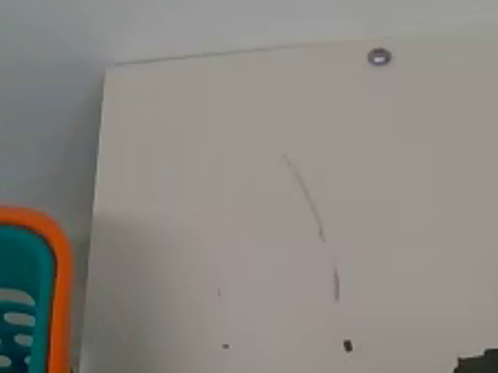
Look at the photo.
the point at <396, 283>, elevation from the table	0.000 m.
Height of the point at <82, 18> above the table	0.035 m.
